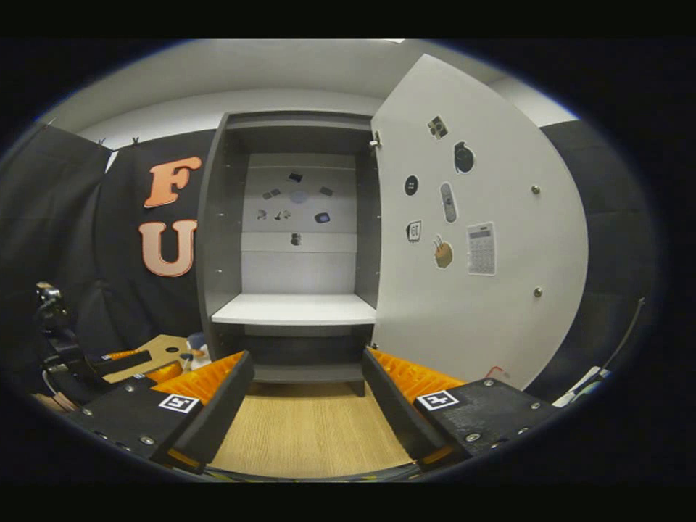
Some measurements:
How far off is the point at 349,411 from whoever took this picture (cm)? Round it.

Close to 52 cm.

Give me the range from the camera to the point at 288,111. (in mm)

The camera is 521 mm from the point at 288,111.

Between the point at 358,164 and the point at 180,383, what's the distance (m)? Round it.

I get 0.86 m.

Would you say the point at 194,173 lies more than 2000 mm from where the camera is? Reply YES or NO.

NO

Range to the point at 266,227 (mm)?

Depth: 775 mm.

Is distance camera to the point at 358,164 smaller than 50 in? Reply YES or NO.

YES

